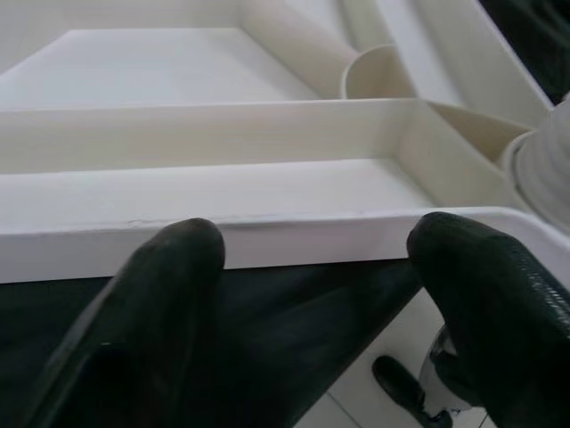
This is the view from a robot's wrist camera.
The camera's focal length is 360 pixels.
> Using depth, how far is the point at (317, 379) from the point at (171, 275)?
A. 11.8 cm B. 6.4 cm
B
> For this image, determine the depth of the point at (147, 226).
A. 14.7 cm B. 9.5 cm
B
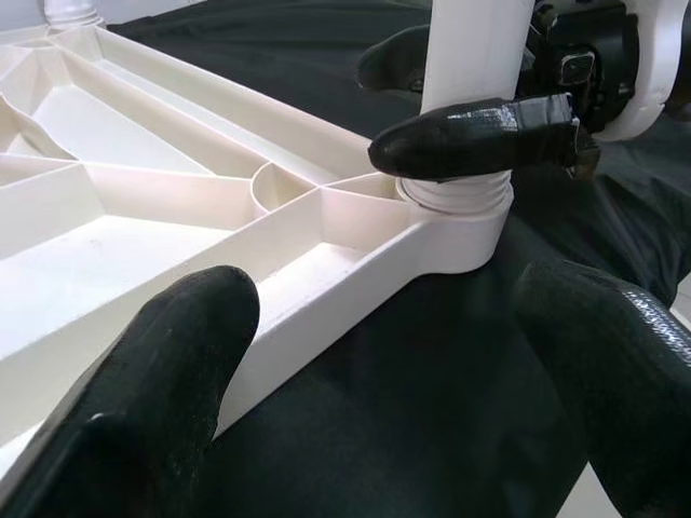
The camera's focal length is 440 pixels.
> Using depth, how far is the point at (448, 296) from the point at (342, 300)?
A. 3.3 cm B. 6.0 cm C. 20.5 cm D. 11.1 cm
B
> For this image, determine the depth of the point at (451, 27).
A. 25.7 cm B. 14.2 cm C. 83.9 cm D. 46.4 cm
B
